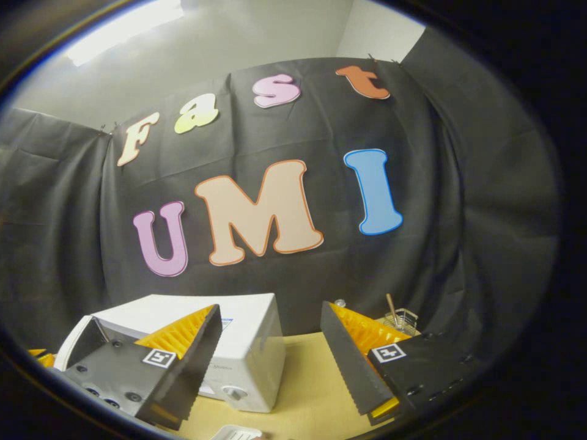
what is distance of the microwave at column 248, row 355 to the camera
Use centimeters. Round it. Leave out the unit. 20
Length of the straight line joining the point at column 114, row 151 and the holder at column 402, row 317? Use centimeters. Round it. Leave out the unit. 158
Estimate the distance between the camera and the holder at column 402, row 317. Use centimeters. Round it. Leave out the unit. 43
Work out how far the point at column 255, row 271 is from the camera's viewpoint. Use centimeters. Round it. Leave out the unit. 59
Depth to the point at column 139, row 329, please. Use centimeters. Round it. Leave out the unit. 23
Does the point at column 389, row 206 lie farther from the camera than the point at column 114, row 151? no
